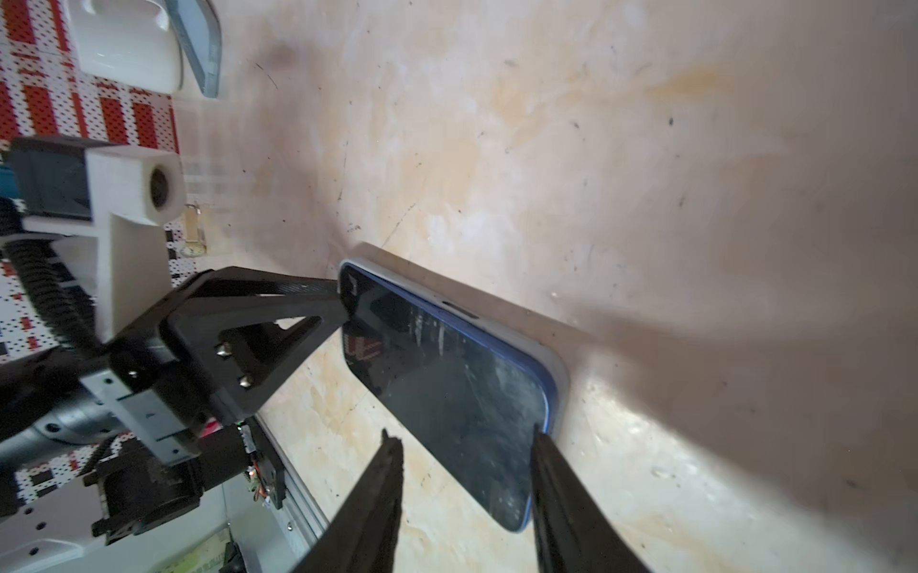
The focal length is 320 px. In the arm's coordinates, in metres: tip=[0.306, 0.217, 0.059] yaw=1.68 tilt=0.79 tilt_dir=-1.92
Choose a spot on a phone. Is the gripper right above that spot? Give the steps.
Phone: at (470, 383)
Where the gripper would land: (521, 415)
Offset right in the image: about -0.025 m
Offset up in the image: about 0.005 m
Image right, in the arm's axes = (cos(yaw), sin(yaw)) = (cos(1.68), sin(1.68)) = (-0.109, 0.994)
Image up, in the arm's axes = (-sin(yaw), cos(yaw)) = (-0.994, -0.109)
Move = offset right * image right + offset up * image up = -0.025 * (-0.109, 0.994) + 0.005 * (-0.994, -0.109) = (-0.002, -0.025) m
New position = tip + move = (0.306, 0.217) + (-0.002, -0.025) = (0.304, 0.192) m
Distance to move = sqrt((-0.002)^2 + (-0.025)^2) = 0.025 m
Lined up (within 0.02 m)? 0.025 >= 0.02, so no
